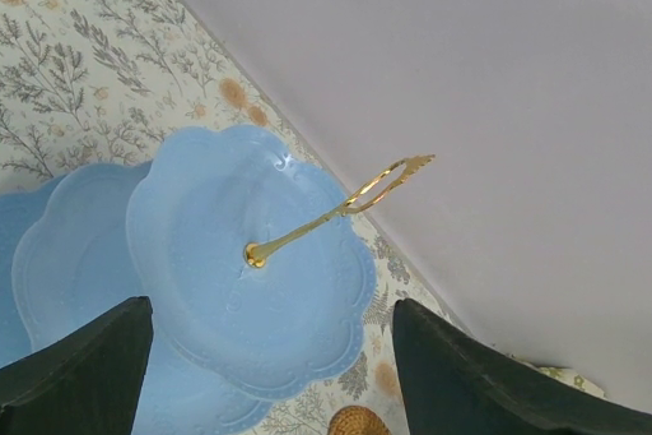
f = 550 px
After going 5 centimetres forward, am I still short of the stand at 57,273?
Yes
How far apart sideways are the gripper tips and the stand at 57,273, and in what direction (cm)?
13.0 to the left
